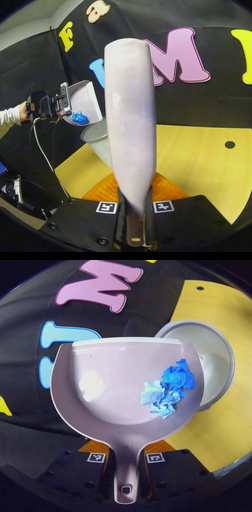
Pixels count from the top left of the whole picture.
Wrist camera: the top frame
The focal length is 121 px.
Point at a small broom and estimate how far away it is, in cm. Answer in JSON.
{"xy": [131, 125], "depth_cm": 8.5}
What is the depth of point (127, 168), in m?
0.089
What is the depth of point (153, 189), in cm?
8.8
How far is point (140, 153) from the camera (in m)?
0.088
